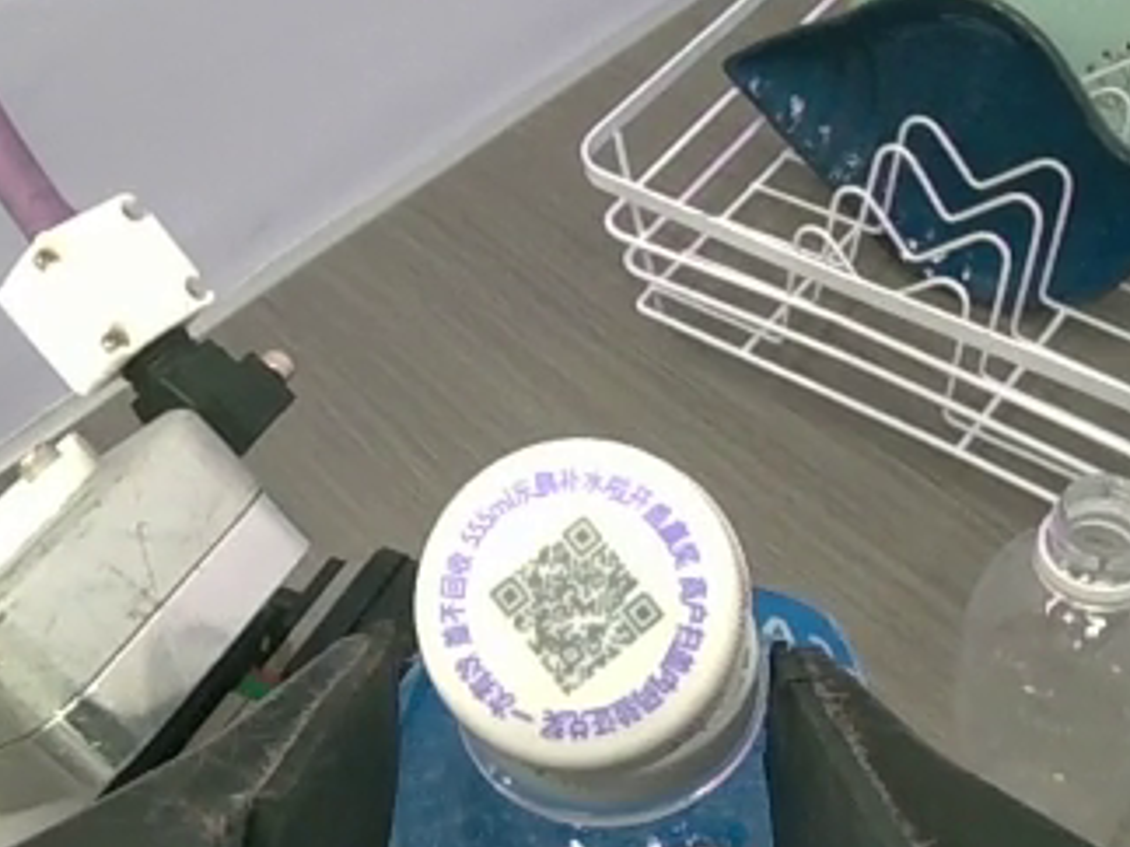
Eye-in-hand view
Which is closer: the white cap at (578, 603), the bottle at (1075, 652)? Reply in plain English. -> Comparing how far the white cap at (578, 603) and the bottle at (1075, 652) are from the camera, the nearer is the white cap.
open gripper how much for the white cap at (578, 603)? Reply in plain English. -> The span of the white cap at (578, 603) from edge to edge is 0.029 m.
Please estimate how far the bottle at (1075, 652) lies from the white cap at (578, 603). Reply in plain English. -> The distance from the bottle at (1075, 652) to the white cap at (578, 603) is 0.284 m.
